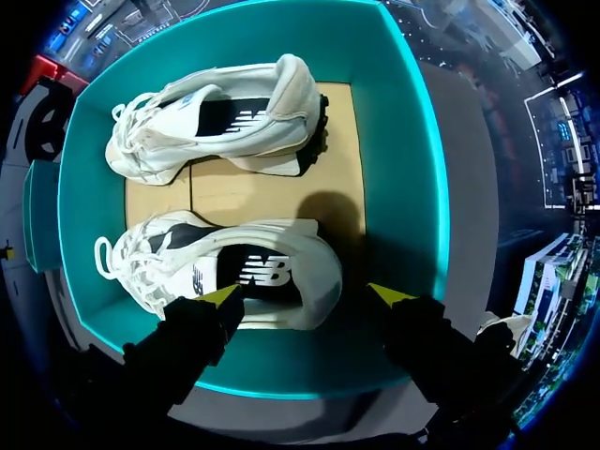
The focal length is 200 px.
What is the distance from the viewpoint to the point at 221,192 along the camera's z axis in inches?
8.69

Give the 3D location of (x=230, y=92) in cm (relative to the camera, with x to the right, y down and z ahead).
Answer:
(-7.5, -12.4, 16.2)

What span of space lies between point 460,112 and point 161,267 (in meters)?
0.443

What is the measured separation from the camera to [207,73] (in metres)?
0.122

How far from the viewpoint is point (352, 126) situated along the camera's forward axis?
21.8 cm

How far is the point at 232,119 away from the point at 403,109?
0.517ft

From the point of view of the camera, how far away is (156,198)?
0.219 meters

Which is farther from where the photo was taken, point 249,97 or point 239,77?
point 249,97

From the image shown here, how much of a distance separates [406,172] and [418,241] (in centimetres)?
4.6

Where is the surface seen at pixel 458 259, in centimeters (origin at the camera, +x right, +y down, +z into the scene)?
(23.4, 6.6, 23.1)

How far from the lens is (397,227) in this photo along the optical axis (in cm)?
14.0

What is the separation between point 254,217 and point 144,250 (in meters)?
0.129

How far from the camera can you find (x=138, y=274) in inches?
5.42

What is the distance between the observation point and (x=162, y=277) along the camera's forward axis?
0.419 ft

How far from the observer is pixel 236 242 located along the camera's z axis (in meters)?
0.130

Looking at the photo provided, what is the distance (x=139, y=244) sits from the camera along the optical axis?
0.153 m

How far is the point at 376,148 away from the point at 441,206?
101mm

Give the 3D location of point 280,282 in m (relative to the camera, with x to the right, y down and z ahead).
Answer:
(-0.022, 0.061, 0.176)

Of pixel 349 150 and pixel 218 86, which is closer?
pixel 218 86

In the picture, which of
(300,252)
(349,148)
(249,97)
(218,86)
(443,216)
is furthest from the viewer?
(349,148)

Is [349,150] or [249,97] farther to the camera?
[349,150]

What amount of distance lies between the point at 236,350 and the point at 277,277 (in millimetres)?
81

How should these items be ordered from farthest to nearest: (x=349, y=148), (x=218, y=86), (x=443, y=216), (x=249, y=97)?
(x=349, y=148), (x=249, y=97), (x=218, y=86), (x=443, y=216)
